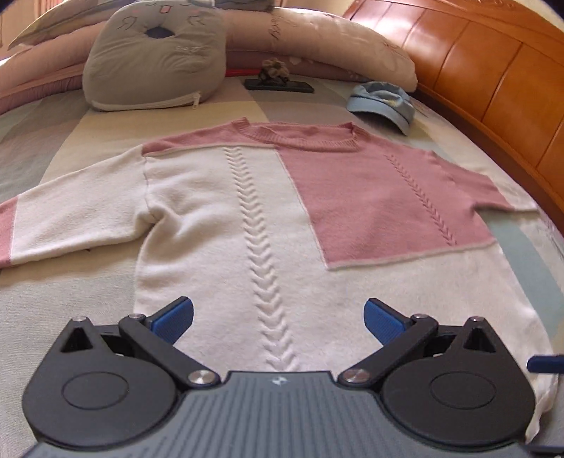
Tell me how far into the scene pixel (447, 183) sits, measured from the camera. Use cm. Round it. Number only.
37
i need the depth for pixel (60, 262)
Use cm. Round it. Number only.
18
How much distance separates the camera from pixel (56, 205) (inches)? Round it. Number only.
8
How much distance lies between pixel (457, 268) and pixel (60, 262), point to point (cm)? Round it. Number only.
40
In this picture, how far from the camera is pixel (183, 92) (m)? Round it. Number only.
0.40
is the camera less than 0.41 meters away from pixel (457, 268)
yes
